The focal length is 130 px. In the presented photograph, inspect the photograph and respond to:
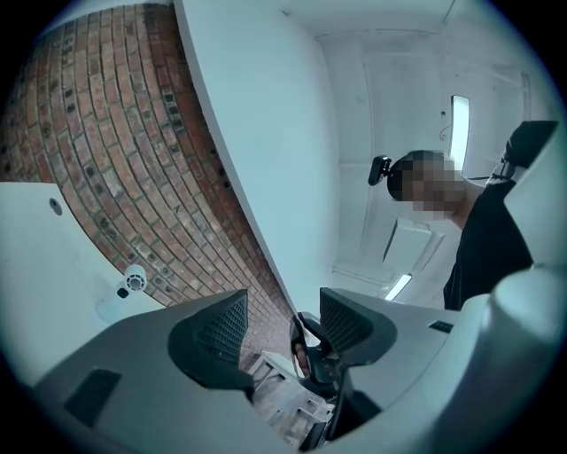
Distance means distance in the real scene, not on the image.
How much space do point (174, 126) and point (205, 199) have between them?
0.365 m

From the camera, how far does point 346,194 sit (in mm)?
1896

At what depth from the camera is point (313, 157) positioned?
108.3 cm

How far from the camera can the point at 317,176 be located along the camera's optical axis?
1.216 meters

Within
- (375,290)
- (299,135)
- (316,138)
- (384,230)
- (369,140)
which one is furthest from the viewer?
(375,290)

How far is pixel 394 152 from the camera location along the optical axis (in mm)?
1192

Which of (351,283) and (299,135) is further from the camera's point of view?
(351,283)

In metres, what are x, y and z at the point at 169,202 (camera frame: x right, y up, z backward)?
(-0.481, 0.100, -0.468)

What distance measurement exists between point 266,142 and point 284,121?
0.234 meters

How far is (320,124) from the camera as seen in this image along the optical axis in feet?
3.516

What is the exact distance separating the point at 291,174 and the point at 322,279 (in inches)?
81.63

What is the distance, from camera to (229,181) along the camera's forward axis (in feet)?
2.255

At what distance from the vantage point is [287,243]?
102.8cm

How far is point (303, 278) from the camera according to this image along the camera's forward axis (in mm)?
1485

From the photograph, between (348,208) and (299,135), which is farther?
(348,208)

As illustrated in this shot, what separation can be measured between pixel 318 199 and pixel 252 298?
44.09 inches

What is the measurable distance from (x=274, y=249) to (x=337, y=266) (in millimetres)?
2474

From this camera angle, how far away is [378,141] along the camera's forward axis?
4.023 feet

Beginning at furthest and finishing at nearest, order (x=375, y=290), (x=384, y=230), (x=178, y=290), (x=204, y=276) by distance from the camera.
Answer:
(x=375, y=290)
(x=384, y=230)
(x=204, y=276)
(x=178, y=290)

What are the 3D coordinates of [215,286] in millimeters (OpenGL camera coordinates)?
(-407, -372, -727)

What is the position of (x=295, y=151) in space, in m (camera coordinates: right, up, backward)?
(0.090, 0.524, -0.863)

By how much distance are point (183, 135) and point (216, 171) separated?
232 mm
